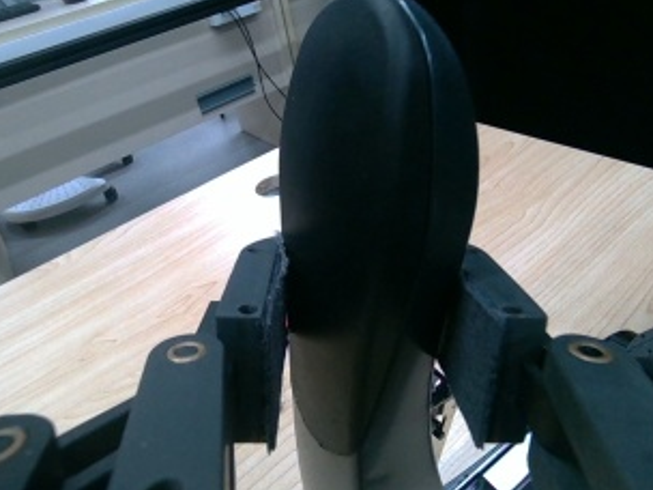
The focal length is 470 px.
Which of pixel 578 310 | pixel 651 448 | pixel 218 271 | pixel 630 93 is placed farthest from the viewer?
pixel 630 93

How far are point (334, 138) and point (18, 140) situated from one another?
4.806 feet

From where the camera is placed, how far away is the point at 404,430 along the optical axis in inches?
3.63

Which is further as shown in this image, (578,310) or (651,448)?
(578,310)

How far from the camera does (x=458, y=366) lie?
0.287 feet

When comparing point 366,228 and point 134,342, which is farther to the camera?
point 134,342

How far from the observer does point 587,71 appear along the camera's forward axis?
40.49 inches

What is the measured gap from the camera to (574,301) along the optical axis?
13.58 inches

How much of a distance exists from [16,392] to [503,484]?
366 millimetres

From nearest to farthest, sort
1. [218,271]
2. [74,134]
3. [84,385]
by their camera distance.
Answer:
[84,385] < [218,271] < [74,134]

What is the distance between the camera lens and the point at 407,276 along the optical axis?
79 millimetres

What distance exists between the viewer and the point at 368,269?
0.264 feet

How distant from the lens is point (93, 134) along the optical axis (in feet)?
4.493

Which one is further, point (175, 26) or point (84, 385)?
point (175, 26)

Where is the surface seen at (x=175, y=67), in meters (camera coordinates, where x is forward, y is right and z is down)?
(1.426, -0.469, -0.548)

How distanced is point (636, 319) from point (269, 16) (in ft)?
4.846

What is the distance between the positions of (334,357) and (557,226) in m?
0.380

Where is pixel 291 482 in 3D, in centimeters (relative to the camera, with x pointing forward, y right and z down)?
(27.4, -2.1, 14.1)

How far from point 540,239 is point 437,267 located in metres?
0.360

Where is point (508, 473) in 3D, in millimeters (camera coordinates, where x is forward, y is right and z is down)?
(219, 85, 107)

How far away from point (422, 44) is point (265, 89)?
164.1 centimetres

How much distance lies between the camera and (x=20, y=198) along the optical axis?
1.314 m

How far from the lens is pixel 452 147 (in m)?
0.076
